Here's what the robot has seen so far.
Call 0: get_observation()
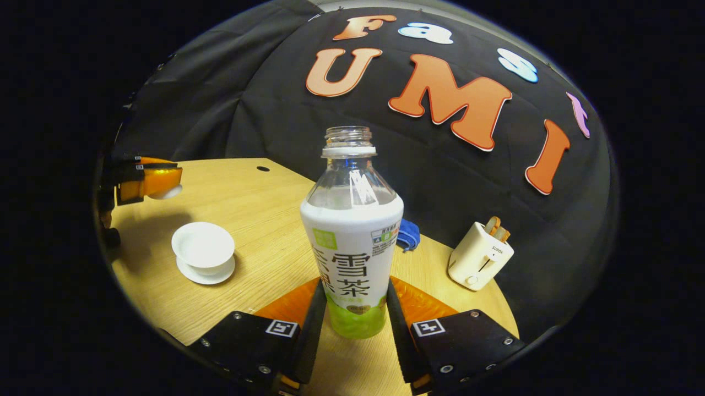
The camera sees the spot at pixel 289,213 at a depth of 393 mm.
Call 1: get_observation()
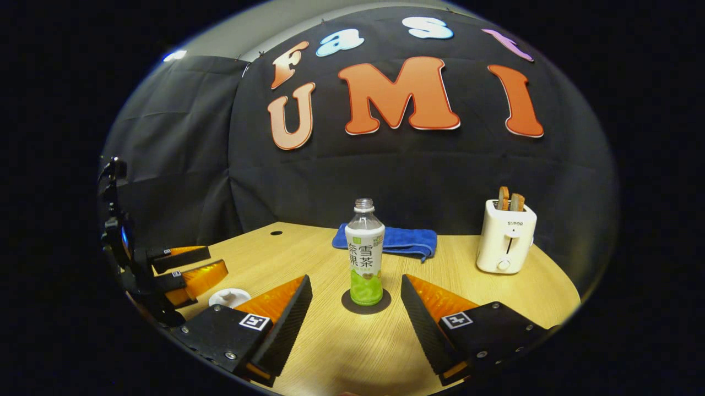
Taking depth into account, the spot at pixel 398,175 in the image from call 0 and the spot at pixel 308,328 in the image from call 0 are 484 mm apart.
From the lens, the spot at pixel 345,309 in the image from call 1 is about 249 mm away.
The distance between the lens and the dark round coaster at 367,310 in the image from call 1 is 242 mm.
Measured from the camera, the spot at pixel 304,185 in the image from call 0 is 568 mm away.
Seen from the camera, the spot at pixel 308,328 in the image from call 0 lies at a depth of 71 mm.
